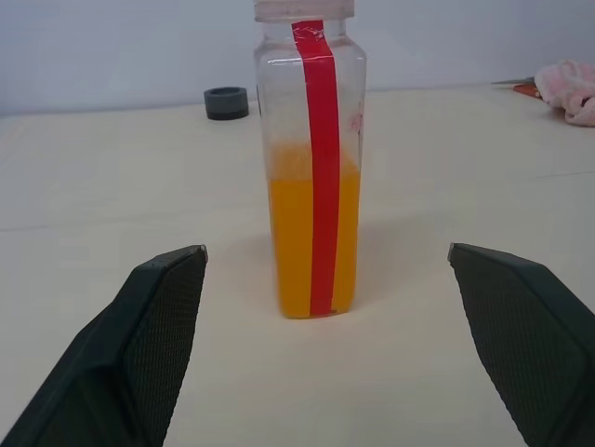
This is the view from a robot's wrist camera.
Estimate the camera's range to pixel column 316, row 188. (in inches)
~6.7 in
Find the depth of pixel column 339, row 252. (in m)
~0.191 m
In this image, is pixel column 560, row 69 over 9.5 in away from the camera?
yes
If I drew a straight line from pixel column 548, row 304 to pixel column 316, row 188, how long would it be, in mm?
~116 mm
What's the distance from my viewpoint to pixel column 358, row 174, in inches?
~6.8 in
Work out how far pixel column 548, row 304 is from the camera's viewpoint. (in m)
~0.066 m
